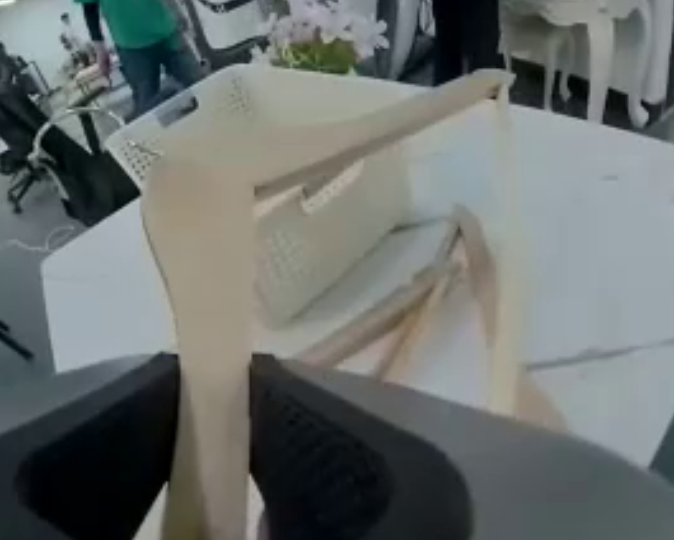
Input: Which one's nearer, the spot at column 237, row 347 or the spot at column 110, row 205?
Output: The spot at column 237, row 347
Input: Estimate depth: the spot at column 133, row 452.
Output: 85 millimeters
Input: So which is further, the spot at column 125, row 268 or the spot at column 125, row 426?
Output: The spot at column 125, row 268
